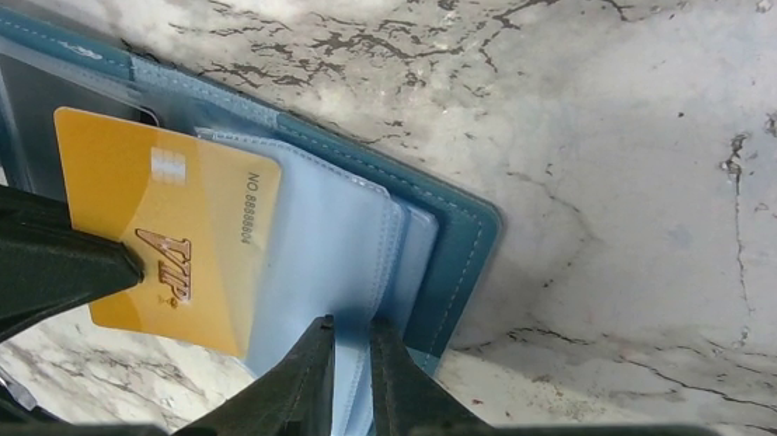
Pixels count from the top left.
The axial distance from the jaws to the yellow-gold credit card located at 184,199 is 0.024 metres.
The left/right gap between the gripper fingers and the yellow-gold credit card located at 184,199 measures 0.045 metres to the left.
